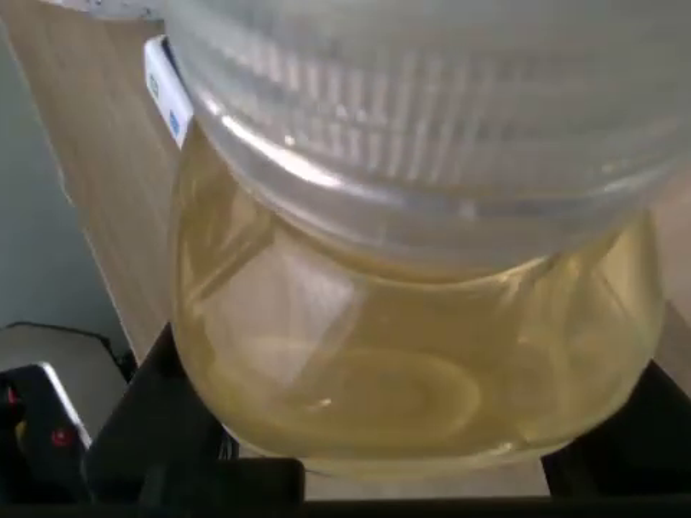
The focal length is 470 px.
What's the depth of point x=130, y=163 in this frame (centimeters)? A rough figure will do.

42cm

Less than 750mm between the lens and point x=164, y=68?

yes

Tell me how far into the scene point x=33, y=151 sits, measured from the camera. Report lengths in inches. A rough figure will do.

47in

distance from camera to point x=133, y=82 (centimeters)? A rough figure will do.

46cm

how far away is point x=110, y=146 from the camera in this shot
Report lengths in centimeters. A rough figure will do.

42cm

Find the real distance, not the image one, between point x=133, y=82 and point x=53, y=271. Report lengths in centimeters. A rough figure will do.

81cm

